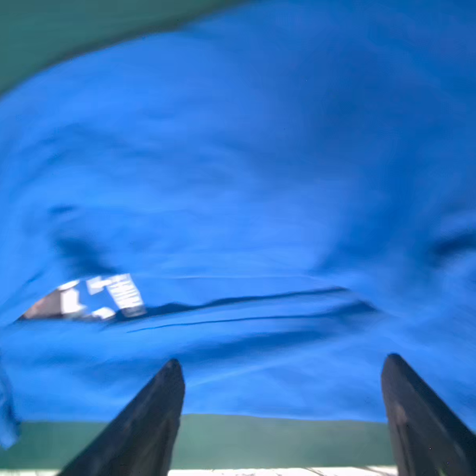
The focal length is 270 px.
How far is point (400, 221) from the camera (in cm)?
13.9
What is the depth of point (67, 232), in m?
0.17
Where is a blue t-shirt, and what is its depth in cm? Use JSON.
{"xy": [224, 165], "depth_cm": 14.4}
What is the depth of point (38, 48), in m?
0.14
